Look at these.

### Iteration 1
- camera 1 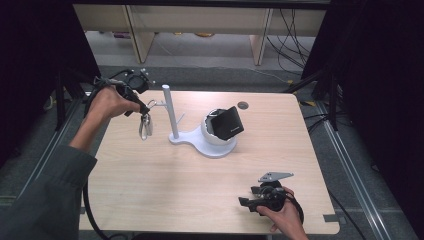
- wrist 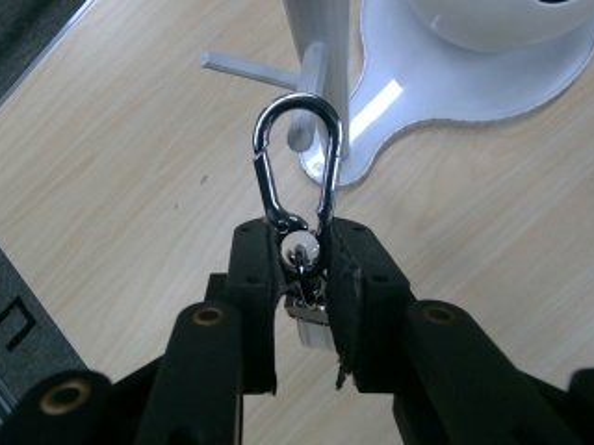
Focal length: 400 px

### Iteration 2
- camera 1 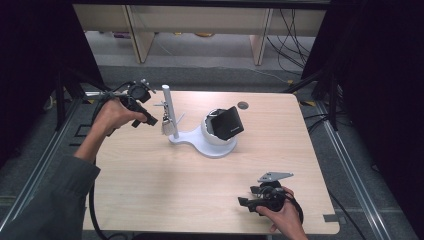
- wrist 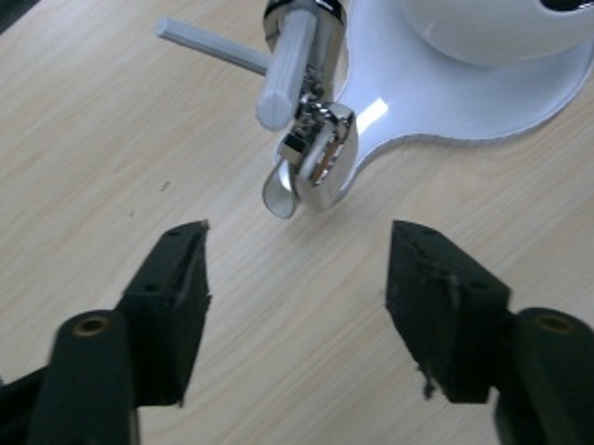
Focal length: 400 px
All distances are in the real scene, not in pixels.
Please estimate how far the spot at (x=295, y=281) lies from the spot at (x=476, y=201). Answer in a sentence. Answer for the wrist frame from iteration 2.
The distance from the spot at (x=295, y=281) to the spot at (x=476, y=201) is 0.136 m.

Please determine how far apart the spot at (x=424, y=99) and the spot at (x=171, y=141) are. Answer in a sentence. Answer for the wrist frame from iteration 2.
The vector from the spot at (x=424, y=99) to the spot at (x=171, y=141) has a length of 0.187 m.

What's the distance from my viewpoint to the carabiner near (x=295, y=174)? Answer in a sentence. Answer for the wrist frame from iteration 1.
The camera depth at the carabiner near (x=295, y=174) is 0.330 m.

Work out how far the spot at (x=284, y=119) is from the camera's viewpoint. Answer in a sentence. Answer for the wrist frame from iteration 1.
The spot at (x=284, y=119) lies at roughly 0.336 m from the camera.

